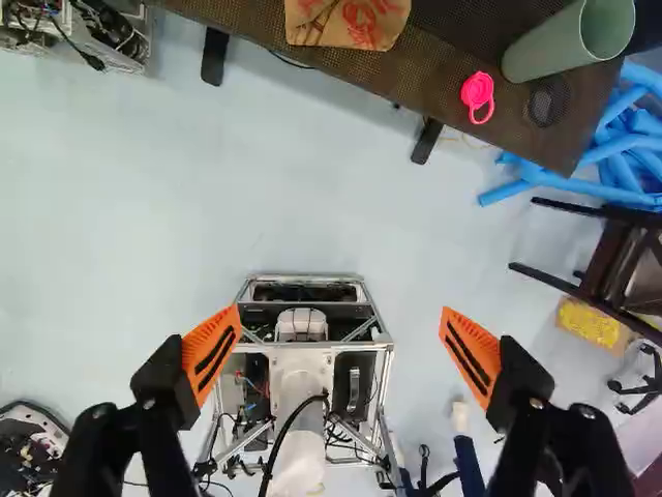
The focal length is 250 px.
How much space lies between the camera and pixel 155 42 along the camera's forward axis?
87.3cm

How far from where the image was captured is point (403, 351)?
146.6 cm

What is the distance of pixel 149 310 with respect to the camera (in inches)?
47.91

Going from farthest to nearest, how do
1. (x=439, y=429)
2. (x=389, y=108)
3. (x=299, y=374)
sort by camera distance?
(x=439, y=429) → (x=389, y=108) → (x=299, y=374)

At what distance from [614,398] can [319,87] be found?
9.711 feet

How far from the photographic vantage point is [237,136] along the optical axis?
100.3 centimetres

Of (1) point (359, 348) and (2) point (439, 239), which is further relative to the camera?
(2) point (439, 239)

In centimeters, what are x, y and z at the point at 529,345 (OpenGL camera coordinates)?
(119.4, -55.2, -155.0)

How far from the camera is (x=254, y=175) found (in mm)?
1061

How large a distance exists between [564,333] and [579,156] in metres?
1.526

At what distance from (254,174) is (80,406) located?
5.489ft

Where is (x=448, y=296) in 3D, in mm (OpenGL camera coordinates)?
(594, -212, -1362)

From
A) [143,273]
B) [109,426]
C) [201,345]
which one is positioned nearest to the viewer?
[109,426]

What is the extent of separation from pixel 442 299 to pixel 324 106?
1116 mm

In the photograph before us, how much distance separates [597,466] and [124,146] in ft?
4.635

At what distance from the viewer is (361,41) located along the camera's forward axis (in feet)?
1.329

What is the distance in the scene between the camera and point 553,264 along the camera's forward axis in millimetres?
1349

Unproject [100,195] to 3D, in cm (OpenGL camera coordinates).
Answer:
(-101.9, 26.8, -102.6)

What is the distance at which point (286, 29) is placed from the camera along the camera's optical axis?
1.307 ft

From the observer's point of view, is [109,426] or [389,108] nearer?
[109,426]

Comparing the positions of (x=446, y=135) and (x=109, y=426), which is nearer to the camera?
(x=109, y=426)

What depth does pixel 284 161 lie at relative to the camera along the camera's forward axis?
1.052 metres

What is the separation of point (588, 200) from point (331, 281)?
1374mm
